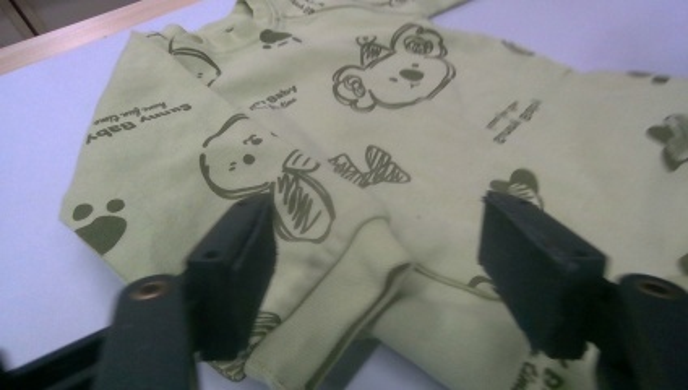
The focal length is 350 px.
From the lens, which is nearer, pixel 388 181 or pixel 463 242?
pixel 463 242

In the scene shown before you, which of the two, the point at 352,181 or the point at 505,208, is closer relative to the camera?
the point at 505,208

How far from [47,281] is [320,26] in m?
0.227

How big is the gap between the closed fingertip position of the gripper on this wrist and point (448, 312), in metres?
0.043

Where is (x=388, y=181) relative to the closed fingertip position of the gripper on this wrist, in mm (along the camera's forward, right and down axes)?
(57, 12, -14)

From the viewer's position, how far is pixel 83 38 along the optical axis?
316 mm

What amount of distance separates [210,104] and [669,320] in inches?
7.88

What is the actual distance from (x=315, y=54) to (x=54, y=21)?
1296 mm

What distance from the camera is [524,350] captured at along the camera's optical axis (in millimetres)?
106

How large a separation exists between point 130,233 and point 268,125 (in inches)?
3.51

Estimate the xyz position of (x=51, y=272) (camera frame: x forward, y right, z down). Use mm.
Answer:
(148, -124, 33)

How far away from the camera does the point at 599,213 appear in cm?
15.5

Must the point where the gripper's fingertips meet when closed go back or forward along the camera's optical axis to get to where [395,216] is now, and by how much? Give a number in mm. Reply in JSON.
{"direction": "forward", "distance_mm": 40}

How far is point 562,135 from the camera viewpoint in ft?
0.622

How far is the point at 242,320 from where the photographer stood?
71 millimetres

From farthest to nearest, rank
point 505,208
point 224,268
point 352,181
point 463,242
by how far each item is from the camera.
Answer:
point 352,181
point 463,242
point 505,208
point 224,268

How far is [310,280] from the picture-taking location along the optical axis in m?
0.132

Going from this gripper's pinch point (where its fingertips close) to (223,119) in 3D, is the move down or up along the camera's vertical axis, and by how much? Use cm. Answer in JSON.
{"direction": "up", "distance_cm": 4.8}

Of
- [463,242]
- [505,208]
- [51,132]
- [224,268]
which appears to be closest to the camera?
[224,268]

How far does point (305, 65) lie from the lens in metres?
0.234

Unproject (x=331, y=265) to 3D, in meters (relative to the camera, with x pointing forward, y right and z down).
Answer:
(0.133, -0.005, 0.027)

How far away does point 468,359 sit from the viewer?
111 millimetres

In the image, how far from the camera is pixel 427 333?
0.117 metres

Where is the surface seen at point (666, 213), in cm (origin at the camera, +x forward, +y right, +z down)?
(15.4, 14.2, 0.9)

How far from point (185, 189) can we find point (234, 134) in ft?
0.132

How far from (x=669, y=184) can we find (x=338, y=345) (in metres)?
0.173

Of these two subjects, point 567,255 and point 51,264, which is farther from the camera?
point 51,264
